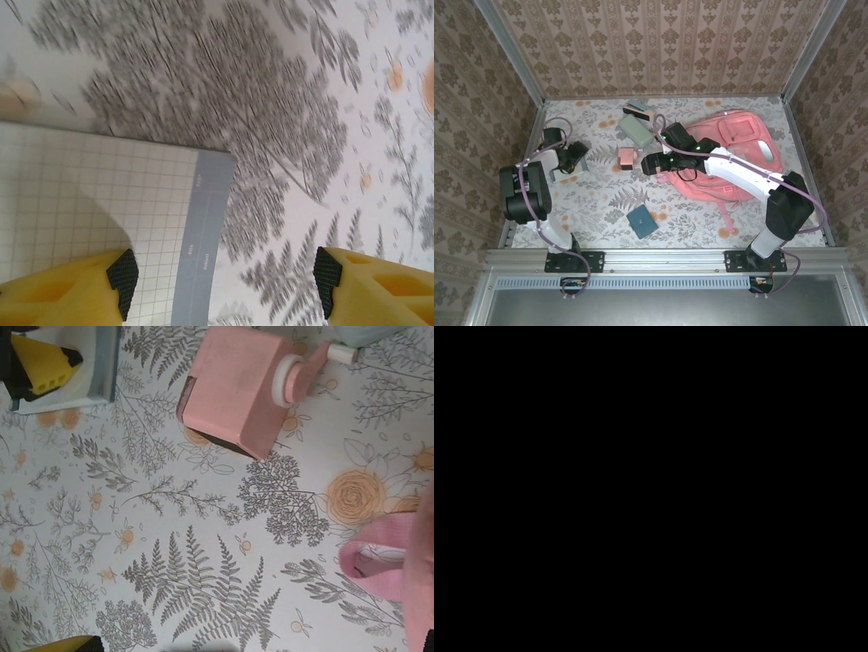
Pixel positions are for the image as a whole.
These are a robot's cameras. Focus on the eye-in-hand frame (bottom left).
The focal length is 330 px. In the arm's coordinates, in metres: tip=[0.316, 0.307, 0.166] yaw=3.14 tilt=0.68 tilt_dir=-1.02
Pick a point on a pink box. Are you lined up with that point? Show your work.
Pink box: pixel (240, 400)
Where the gripper would land if it went straight down: (344, 598)
Error right in the picture ≈ -0.050 m
Error up in the picture ≈ 0.132 m
Picture right, in the arm's axes = (cos(yaw), sin(yaw)) = (cos(3.14), sin(3.14)) = (-1.000, 0.002)
Picture up, in the arm's axes = (-sin(yaw), cos(yaw)) = (-0.002, -1.000)
Move = error right · picture right + error up · picture up = -0.050 · (-1.000, 0.002) + 0.132 · (-0.002, -1.000) = (0.050, -0.132) m
Goal = tip + move = (0.316, 0.307) + (0.050, -0.132) = (0.366, 0.175) m
Length of the move = √(0.050² + (-0.132)²) = 0.141 m
Lined up (within 0.02 m)? 0.141 ≥ 0.02, so no
